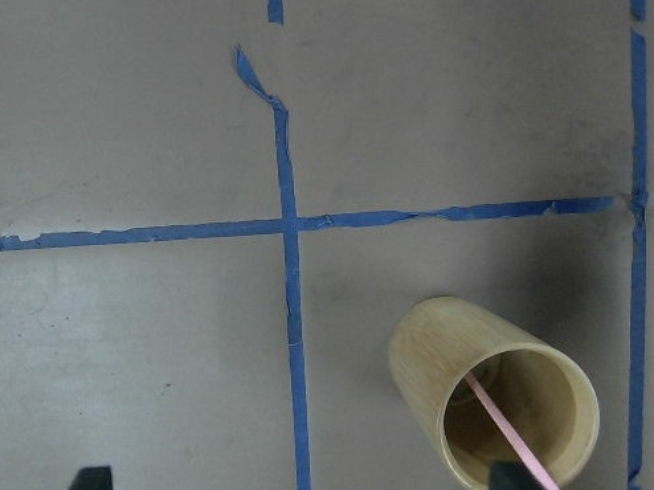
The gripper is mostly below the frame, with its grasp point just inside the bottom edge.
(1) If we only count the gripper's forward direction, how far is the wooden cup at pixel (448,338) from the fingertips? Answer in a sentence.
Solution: Only counting the approach direction, the wooden cup is forward of the fingertip plane by 18.2cm.
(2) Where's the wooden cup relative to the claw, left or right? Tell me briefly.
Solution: The wooden cup is positioned to the gripper's right.
